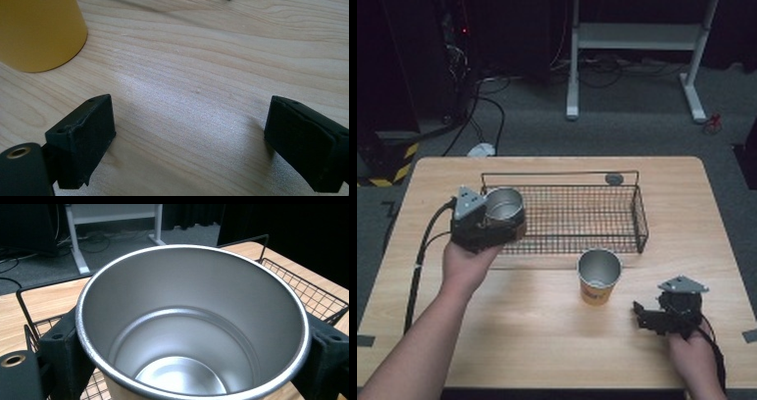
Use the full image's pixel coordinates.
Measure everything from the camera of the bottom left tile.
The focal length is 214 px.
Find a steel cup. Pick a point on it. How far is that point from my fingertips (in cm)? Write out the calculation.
Where the fingertips would meet: at (180, 312), depth ≈ 11.4 cm
Steel cup: at (192, 328), depth ≈ 10.9 cm
Forward = object depth − fingertip depth = 10.9 − 11.4 = -0.5 cm
Right of the fingertips ≈ 0.6 cm
Down from the fingertips ≈ 0.8 cm
Straight-line distance = √(forward² + right² + down²) = √((-0.5)² + 0.6² + 0.8²) = 1.1 cm
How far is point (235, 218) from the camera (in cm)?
131.9
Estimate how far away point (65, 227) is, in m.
1.773
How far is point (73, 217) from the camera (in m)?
1.549
